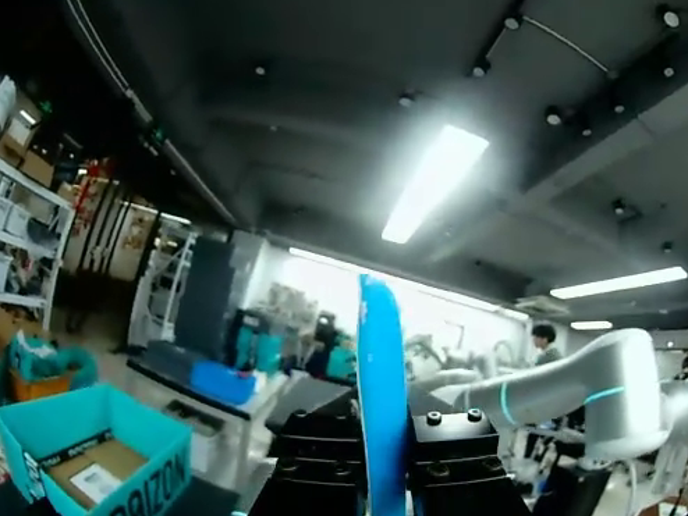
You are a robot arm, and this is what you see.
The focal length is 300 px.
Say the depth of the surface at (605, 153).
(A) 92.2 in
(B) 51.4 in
(B) 51.4 in
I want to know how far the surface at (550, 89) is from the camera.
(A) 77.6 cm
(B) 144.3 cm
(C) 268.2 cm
(B) 144.3 cm
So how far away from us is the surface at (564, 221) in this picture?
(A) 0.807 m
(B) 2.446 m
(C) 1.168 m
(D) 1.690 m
(B) 2.446 m
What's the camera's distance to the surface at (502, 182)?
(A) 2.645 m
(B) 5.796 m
(A) 2.645 m
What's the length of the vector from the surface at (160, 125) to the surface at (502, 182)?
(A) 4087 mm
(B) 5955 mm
(A) 4087 mm
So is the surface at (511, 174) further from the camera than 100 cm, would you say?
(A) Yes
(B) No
(A) Yes
